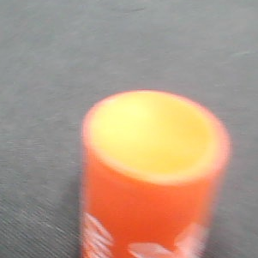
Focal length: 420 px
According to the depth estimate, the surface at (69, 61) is 285 mm from the camera.
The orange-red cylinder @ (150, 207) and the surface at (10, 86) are 173 mm apart.
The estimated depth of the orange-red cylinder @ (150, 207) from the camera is 110 mm.
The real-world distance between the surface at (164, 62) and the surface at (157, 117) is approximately 178 mm.
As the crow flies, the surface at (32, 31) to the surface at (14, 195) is 153 mm.
